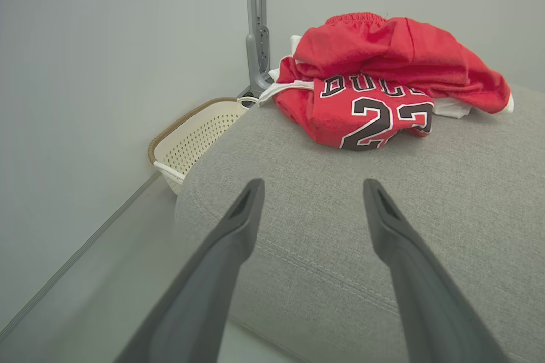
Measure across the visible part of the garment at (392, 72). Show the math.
True span ≈ 24.3 cm
Edges: (275, 102), (473, 53)
Apparent span = √((473 − 275)² + (102 − 53)²) = 204 px
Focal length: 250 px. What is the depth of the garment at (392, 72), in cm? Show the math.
Distance = focal length × true span ÷ apparent span = 250 × 24.3 ÷ 204 = 29.8 cm
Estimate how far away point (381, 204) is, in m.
0.088
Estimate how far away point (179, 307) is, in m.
0.057
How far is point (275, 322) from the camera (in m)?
0.248
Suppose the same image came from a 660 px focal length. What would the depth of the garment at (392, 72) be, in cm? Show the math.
Distance = focal length × true span ÷ apparent span = 660 × 24.3 ÷ 204 = 78.6 cm
